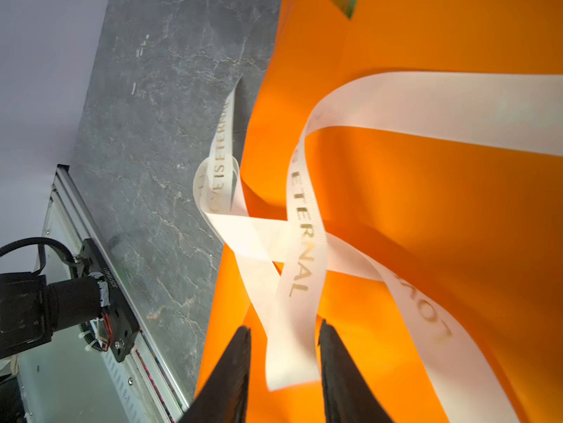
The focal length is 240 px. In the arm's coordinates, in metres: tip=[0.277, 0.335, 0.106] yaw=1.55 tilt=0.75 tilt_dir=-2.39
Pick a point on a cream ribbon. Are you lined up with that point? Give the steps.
Cream ribbon: at (532, 113)
Spot straight below the gripper: (301, 323)
Offset right in the picture ≈ 0.083 m
Offset up in the picture ≈ 0.081 m
Picture right, in the arm's axes = (cos(yaw), sin(yaw)) = (cos(1.55), sin(1.55)) = (0.021, 1.000)
Picture up, in the arm's axes = (-sin(yaw), cos(yaw)) = (-1.000, 0.021)
Move = offset right × picture right + offset up × picture up = 0.083 × (0.021, 1.000) + 0.081 × (-1.000, 0.021) = (-0.079, 0.085) m
Target = tip + move = (0.277, 0.335) + (-0.079, 0.085) = (0.198, 0.420) m
Length of the move = √((-0.079)² + 0.085²) = 0.116 m
Lined up (within 0.02 m)? 0.116 ≥ 0.02, so no
